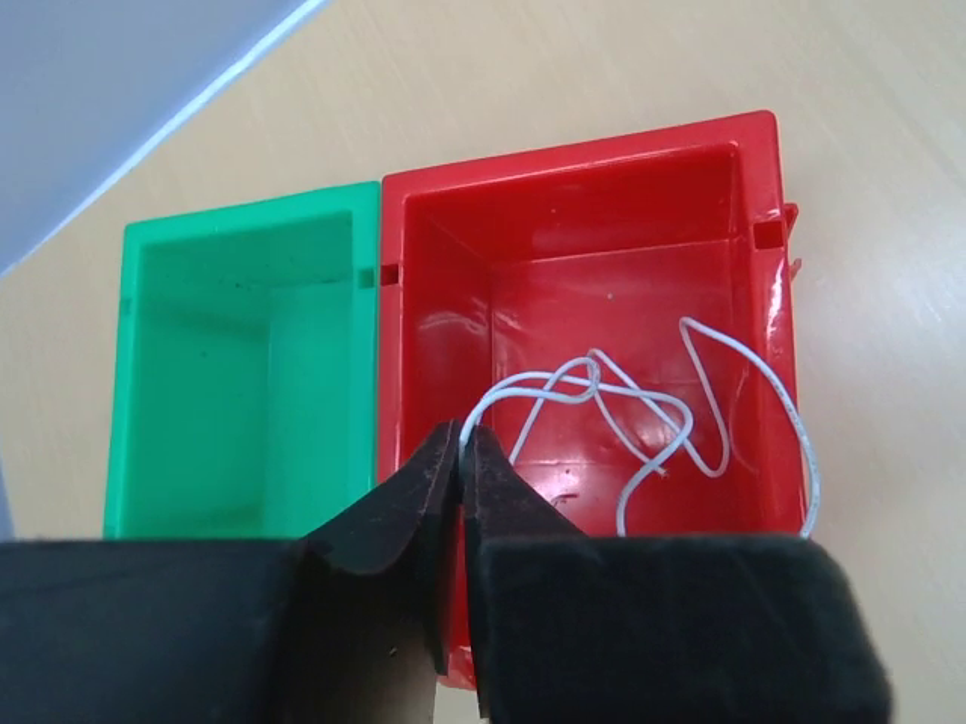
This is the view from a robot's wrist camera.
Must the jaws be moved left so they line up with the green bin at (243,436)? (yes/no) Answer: yes
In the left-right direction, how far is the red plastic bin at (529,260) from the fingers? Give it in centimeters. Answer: 2.4 centimeters right
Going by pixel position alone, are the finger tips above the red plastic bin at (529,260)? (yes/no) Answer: no
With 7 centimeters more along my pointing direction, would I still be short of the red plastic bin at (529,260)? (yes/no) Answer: yes
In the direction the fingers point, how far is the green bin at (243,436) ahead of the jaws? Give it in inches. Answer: 2.8 inches
